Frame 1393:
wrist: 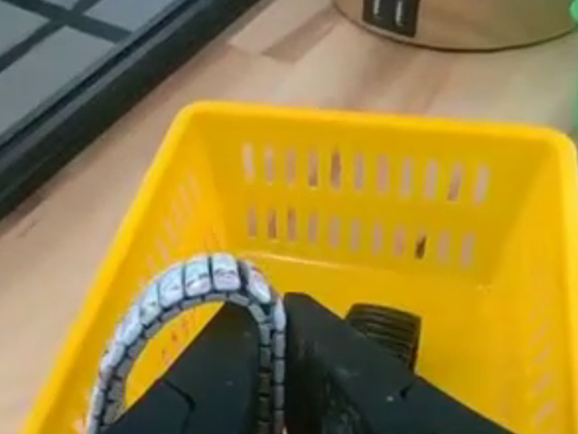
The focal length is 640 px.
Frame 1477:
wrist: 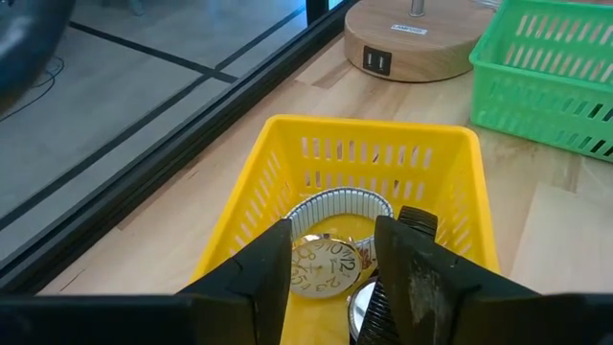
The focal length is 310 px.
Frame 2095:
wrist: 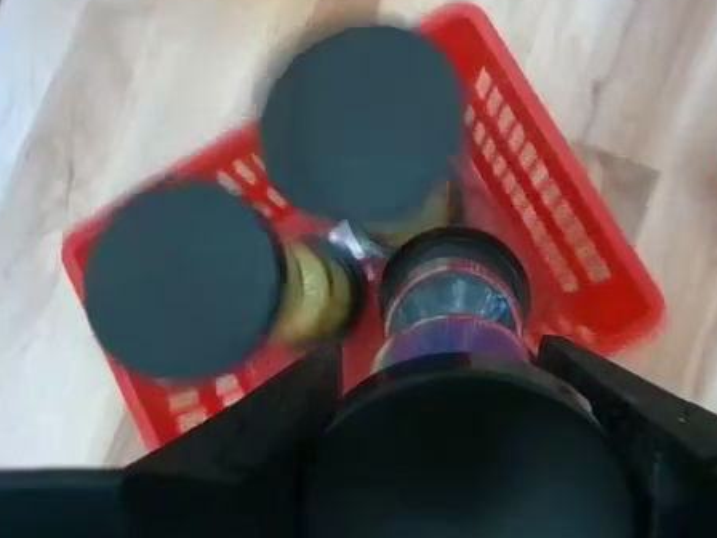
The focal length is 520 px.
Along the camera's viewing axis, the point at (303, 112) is 11.1 centimetres out.
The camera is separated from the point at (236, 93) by 22.8 centimetres.
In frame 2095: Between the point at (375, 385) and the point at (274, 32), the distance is 20.0 centimetres.
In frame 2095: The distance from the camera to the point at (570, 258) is 16.3 centimetres.
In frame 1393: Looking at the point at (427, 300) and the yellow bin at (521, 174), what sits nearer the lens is the yellow bin at (521, 174).
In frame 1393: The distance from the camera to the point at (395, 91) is 28.8 centimetres.
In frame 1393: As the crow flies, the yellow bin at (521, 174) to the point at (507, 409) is 6.2 centimetres.
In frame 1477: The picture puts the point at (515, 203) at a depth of 19.3 centimetres.
